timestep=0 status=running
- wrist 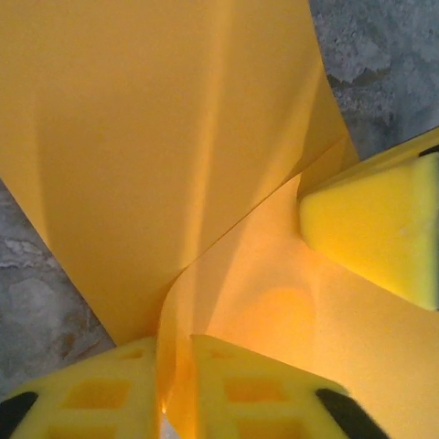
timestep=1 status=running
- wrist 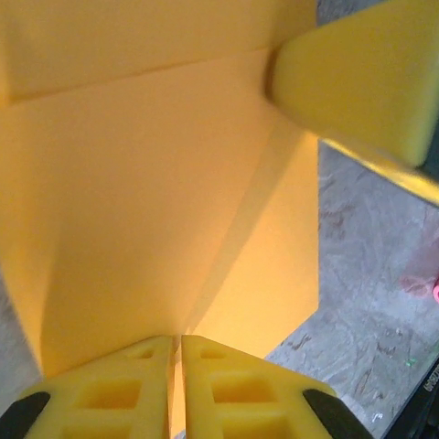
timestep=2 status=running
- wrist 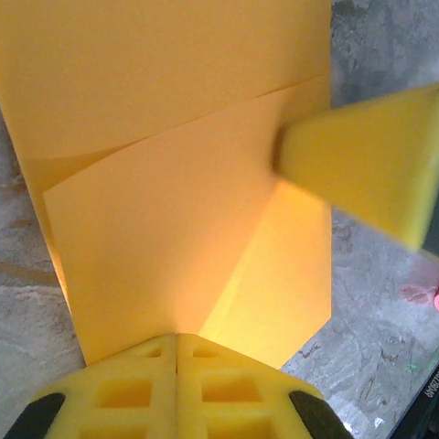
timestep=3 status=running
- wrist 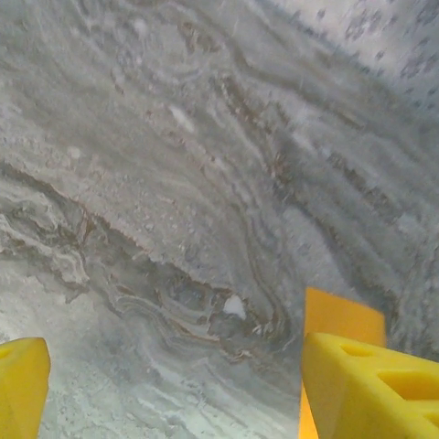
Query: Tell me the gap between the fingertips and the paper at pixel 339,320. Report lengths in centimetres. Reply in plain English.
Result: The Euclidean distance from the gripper fingertips to the paper at pixel 339,320 is 29.9 cm.
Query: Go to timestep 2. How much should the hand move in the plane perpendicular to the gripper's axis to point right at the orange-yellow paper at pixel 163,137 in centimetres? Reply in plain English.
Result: To center the orange-yellow paper at pixel 163,137 on the tool axis, the gripper moves 0.2 cm left and 5.4 cm up.
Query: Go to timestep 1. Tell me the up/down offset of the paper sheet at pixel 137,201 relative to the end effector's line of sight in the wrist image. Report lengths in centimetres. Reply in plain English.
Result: According to the wrist camera, the paper sheet at pixel 137,201 sits relative to the claw's center line at 4.2 cm up.
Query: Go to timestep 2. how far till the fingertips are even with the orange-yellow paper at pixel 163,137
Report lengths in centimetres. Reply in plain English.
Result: The forward offset of the orange-yellow paper at pixel 163,137 from the gripper's fingertips along the approach axis is 0.8 cm.
